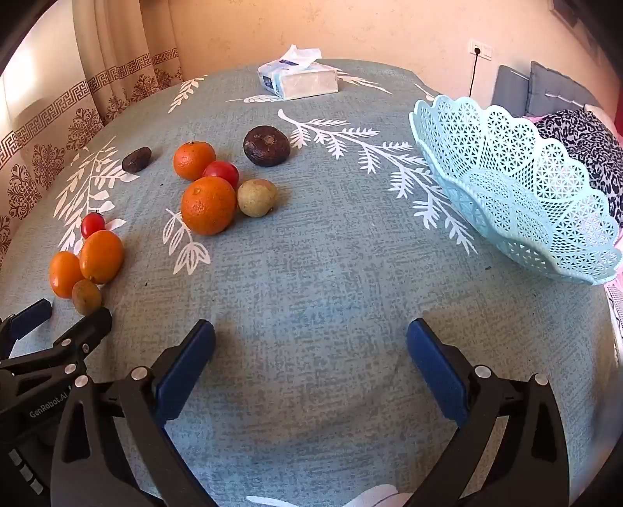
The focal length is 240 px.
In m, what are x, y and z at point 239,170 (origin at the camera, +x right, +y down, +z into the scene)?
(-0.060, -0.075, 0.195)

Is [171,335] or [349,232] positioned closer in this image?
[171,335]

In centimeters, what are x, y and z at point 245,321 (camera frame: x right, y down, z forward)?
(-3.2, 3.3, 11.5)

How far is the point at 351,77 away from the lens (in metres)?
0.364

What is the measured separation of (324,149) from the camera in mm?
206

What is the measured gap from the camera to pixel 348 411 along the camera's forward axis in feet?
0.282

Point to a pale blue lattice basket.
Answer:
(518, 186)

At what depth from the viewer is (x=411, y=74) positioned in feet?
1.262

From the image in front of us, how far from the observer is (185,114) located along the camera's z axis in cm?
30.4

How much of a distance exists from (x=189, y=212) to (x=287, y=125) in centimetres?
16.8

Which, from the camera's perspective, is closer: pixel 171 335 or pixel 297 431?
pixel 297 431

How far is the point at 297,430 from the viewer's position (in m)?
0.081

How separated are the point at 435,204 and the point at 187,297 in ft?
0.593

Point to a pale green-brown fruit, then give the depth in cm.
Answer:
(257, 197), 14.4 cm

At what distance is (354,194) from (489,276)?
11.1 cm

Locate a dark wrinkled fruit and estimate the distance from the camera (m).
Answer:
(266, 146), 0.182 m

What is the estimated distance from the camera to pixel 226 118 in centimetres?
26.9

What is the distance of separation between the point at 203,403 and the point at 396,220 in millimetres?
155

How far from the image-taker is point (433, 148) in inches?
6.35

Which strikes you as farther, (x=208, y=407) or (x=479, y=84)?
(x=479, y=84)
